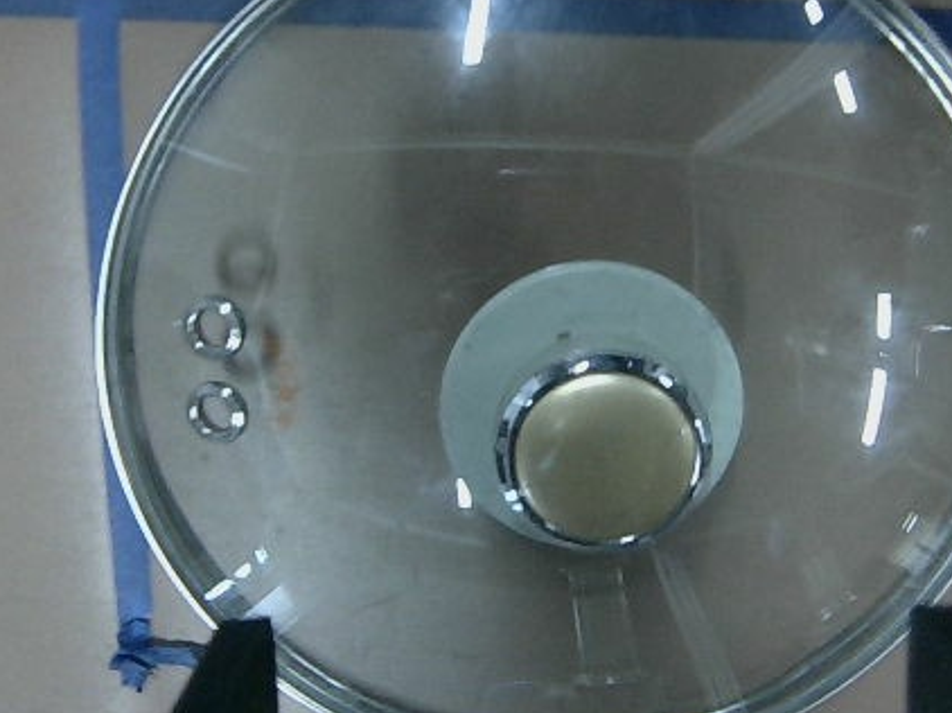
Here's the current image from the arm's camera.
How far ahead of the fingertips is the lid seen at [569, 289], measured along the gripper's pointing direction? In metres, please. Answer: 0.073 m
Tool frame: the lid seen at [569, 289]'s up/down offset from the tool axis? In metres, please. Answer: 0.045 m up
